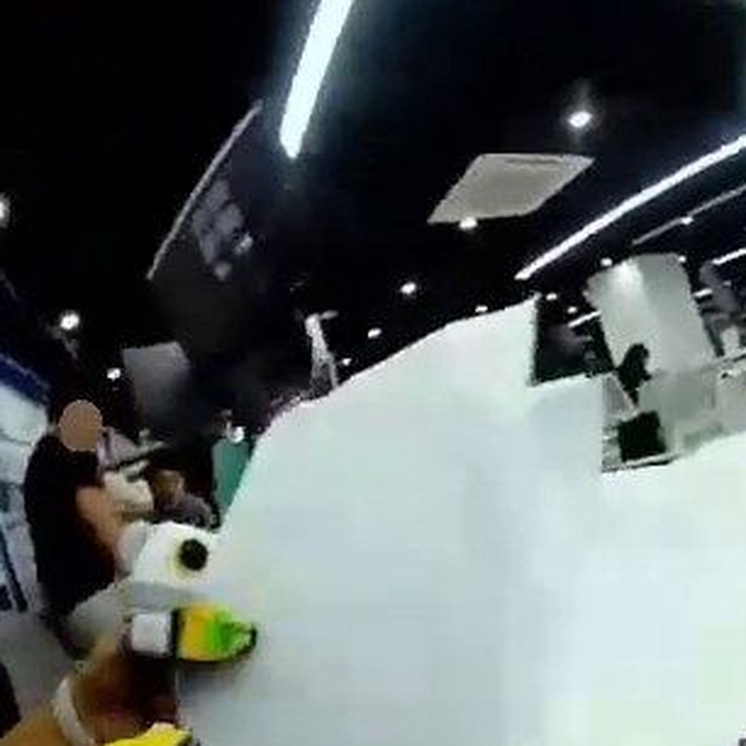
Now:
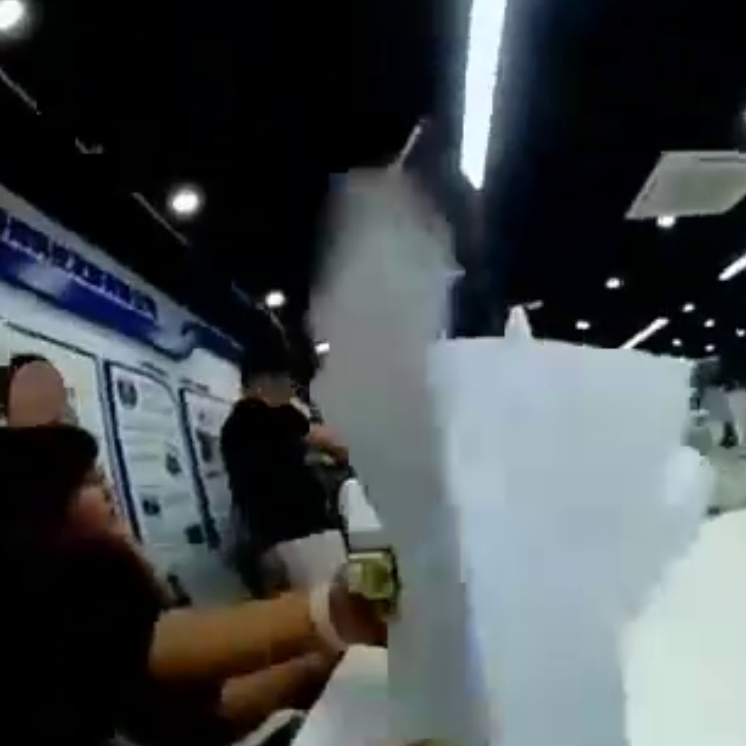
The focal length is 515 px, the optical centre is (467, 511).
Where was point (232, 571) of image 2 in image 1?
[47, 634]
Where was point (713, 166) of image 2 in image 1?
[523, 169]
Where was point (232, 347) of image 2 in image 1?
[28, 379]
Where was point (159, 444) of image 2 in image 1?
out of view
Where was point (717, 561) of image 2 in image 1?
[588, 572]
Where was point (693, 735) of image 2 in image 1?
out of view
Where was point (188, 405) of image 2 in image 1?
out of view
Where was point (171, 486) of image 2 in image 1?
out of view
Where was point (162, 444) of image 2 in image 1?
out of view
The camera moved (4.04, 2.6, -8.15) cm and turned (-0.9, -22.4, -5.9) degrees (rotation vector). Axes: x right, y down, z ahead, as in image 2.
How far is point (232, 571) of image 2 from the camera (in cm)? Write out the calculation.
Match in image 1: (47, 634)
Lens distortion: too large to triangulate
Estimated depth ≈ 271.3 cm
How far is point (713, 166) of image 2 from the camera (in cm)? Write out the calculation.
Match in image 1: (523, 169)
Lens distortion: too large to triangulate
Estimated depth ≈ 247.1 cm
